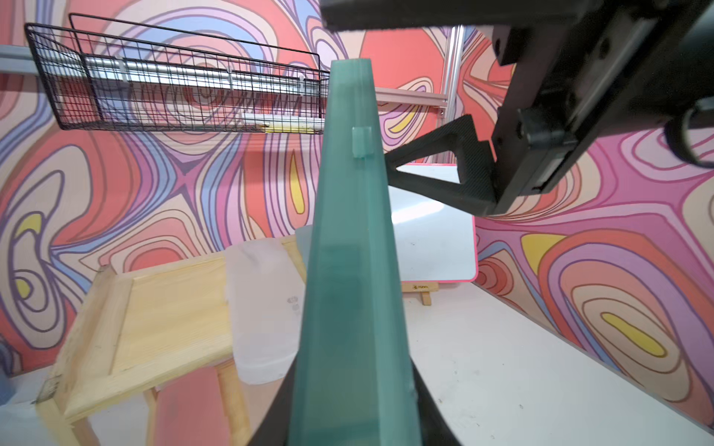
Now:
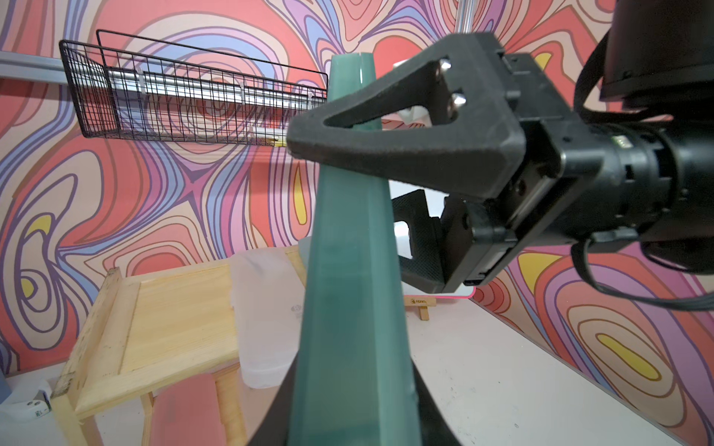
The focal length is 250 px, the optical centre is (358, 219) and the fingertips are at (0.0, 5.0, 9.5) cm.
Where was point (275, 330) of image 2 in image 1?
[271, 324]
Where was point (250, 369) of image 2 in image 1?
[245, 365]
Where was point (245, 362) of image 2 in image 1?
[240, 359]
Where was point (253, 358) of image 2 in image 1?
[248, 354]
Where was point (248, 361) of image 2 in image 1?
[243, 357]
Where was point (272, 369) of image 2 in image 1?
[269, 363]
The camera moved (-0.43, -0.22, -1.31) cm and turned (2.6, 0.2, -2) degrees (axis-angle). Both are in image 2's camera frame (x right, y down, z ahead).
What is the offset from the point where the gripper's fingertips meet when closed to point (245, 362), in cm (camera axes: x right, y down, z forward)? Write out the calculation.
Same point in image 1: (240, 359)
Lens distortion: small
With the camera's turn undone = (240, 359) rotated by (-2.6, -0.2, 2) degrees = (231, 370)
Shift in x = 231 - 245 = -14 px
Pixels from centre = 231 - 358 = -127 px
Depth = (focal length * move right - pixels from centre * move ahead) / shift = (250 * (-0.43) - (-127) * (-1.31)) / (-14) = (-107.5 - 166.37) / (-14) = -273.87 / (-14) = 19.6 cm
Right of the camera ~ -8.9 cm
Down from the camera ~ 10.6 cm
Offset = (right, down, depth) - fingertips = (-8.9, 10.6, 19.6) - (0.0, 5.0, 9.5) = (-8.9, 5.6, 10.1) cm
Between the fingers? no
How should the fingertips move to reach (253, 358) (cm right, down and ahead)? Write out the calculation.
Same point in image 1: (248, 354)
Lens distortion: small
With the camera's turn undone = (248, 354) rotated by (-2.6, -0.2, 2) degrees = (239, 365)
Shift in x = 239 - 253 = -14 px
Pixels from centre = 239 - 358 = -119 px
Depth = (focal length * move right - pixels from centre * move ahead) / shift = (250 * (-0.43) - (-119) * (-1.31)) / (-14) = (-107.5 - 155.89) / (-14) = -263.39 / (-14) = 18.8 cm
Right of the camera ~ -8.0 cm
Down from the camera ~ 9.8 cm
Offset = (right, down, depth) - fingertips = (-8.0, 9.8, 18.8) - (0.0, 5.0, 9.5) = (-8.0, 4.8, 9.3) cm
Between the fingers? no
